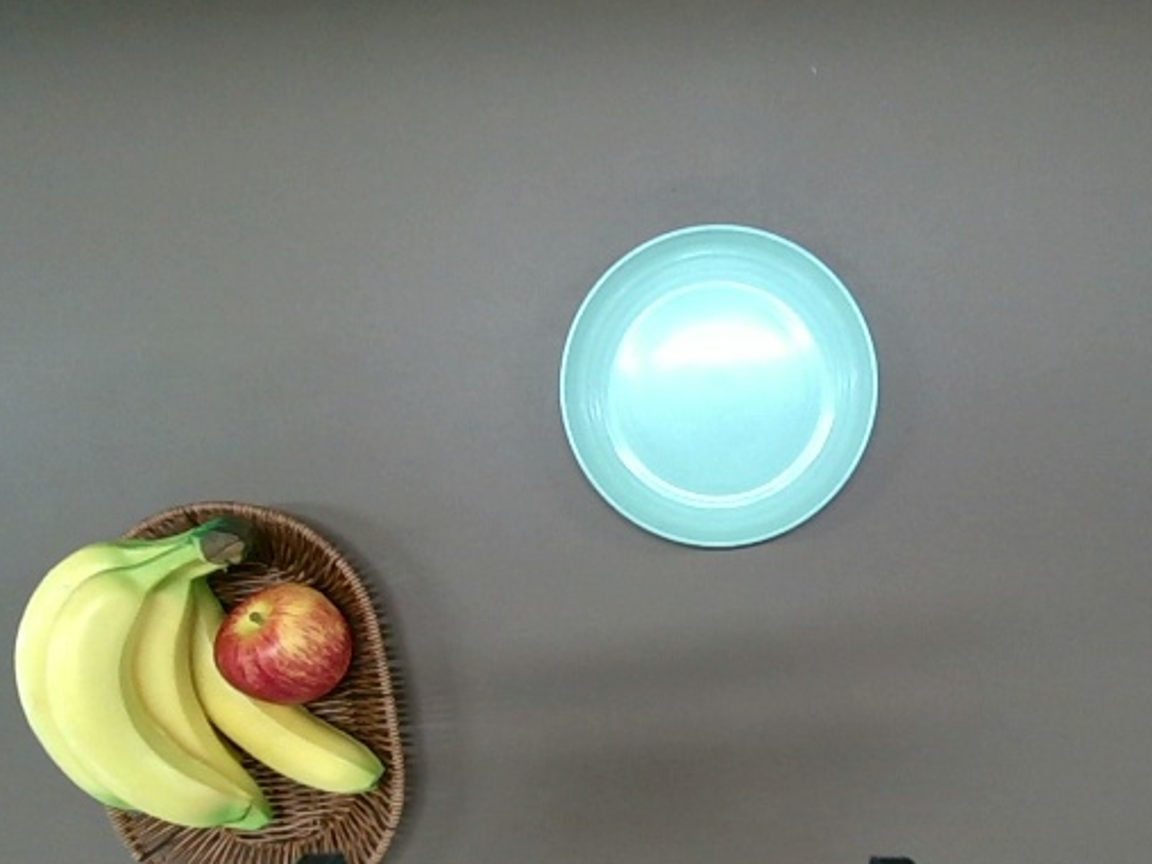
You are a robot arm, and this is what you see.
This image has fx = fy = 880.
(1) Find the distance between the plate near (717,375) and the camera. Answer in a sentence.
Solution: In this image, the depth of the plate near (717,375) is roughly 0.564 meters.
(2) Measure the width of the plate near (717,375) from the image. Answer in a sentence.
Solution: To fit around the plate near (717,375), the fingers should spread 0.196 meters.
